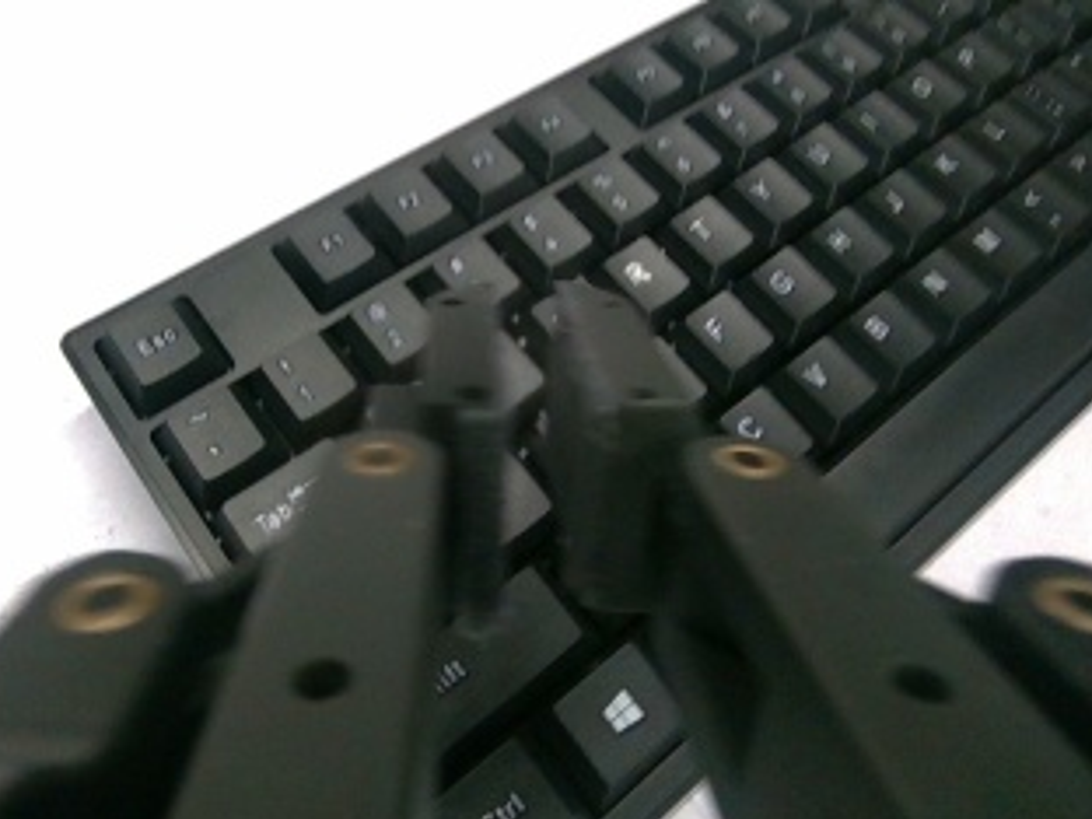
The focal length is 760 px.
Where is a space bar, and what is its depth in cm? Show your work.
Pixel: (908, 463)
Edge pixels: (963, 356), (1021, 417)
Apparent span = sqrt((1021 - 963)^2 + (417 - 356)^2) = 84 px
Physical span ≈ 1.6 cm
Depth = focal length * physical span / apparent span = 760 * 1.6 / 84 = 14.5 cm
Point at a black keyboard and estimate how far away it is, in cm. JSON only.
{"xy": [880, 190], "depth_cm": 16.4}
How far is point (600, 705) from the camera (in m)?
0.117
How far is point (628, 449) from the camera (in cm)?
8.2
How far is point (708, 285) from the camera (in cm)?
15.4
